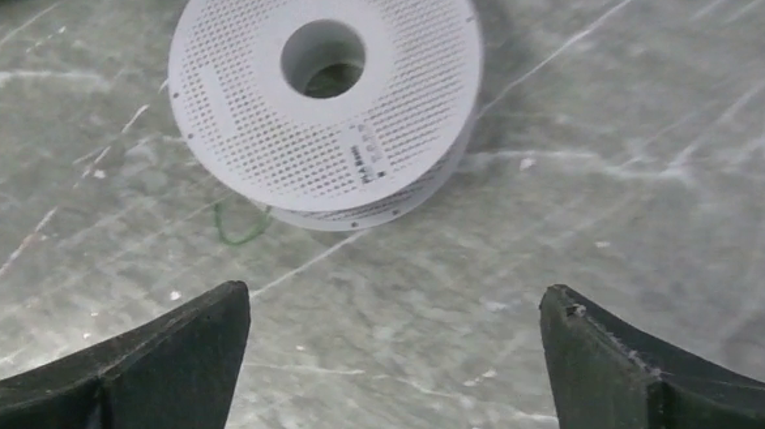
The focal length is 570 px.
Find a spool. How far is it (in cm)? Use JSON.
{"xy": [330, 3], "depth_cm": 36.5}
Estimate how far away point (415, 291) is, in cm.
39.3
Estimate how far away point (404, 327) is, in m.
0.388
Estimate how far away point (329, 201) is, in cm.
33.9
